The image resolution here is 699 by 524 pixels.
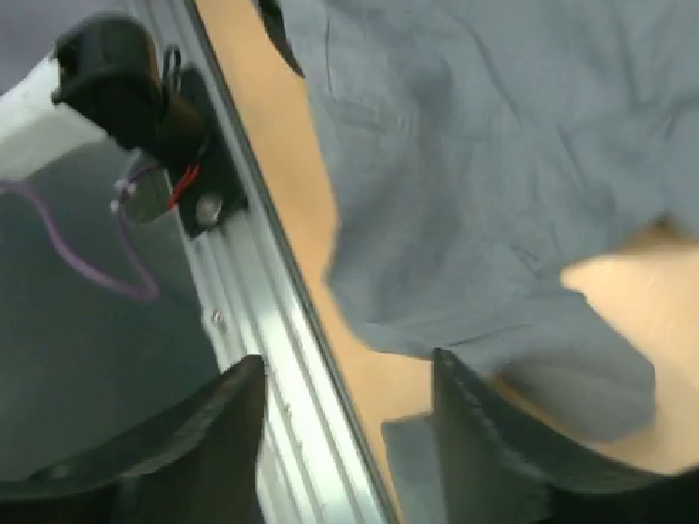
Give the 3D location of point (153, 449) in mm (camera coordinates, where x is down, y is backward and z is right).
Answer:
(28, -83, -29)

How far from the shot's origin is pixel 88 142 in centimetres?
49.5

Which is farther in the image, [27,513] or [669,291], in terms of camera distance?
[669,291]

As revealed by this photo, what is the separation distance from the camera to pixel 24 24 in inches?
27.72

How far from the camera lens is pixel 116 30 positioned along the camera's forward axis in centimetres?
46.1

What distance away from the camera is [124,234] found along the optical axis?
1.910ft

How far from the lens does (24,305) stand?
63.1cm

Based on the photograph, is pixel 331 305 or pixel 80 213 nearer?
pixel 331 305

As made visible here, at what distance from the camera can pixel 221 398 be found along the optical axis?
4.18 inches

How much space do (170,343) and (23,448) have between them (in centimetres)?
20.1

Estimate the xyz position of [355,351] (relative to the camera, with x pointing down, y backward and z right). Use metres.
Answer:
(0.068, -0.423, 0.004)

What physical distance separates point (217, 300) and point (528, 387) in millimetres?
296

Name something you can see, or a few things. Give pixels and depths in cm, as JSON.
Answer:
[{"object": "rail", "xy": [282, 374], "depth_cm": 44.5}, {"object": "grey shirt", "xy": [508, 132], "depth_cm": 42.4}]

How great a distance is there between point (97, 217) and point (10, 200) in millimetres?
178

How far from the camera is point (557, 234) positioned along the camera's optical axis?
379mm

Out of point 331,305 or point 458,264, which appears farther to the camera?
point 331,305

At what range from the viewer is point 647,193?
1.184 ft

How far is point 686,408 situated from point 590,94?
0.227 m
